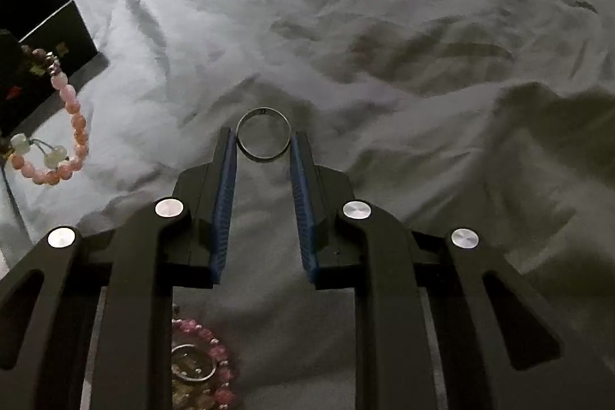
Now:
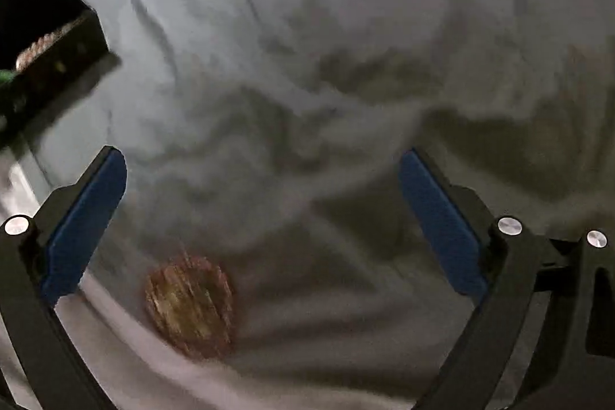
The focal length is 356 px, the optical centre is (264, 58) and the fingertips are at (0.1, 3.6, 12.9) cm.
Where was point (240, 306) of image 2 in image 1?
[239, 384]
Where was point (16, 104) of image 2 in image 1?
out of view
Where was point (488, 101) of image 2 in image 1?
[576, 75]
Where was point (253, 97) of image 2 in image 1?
[264, 93]
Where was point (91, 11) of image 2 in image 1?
[69, 3]
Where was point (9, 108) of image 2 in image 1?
out of view
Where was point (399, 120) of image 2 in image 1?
[468, 109]
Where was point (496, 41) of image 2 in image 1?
[567, 2]
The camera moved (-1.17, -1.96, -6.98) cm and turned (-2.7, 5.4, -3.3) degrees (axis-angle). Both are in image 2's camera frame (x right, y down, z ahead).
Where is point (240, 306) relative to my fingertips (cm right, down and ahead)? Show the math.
Same point in image 1: (239, 384)
Lens distortion: too large to triangulate
Depth ≈ 17.2 cm
Right of the camera ≈ -1.4 cm
Down from the camera ≈ 14.6 cm
From the fingertips = (right, down, depth) - fingertips = (-1.4, 14.6, 17.2) - (0.1, 3.6, 12.9) = (-1.5, 11.0, 4.3) cm
Between the fingers? no
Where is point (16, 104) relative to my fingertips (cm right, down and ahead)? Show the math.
Same point in image 1: out of view, so can't triangulate
Depth ≈ 26.1 cm
Right of the camera ≈ -22.3 cm
Down from the camera ≈ 4.1 cm
From the fingertips = (right, down, depth) - fingertips = (-22.3, 4.1, 26.1) - (0.1, 3.6, 12.9) = (-22.4, 0.5, 13.2) cm
Between the fingers? no
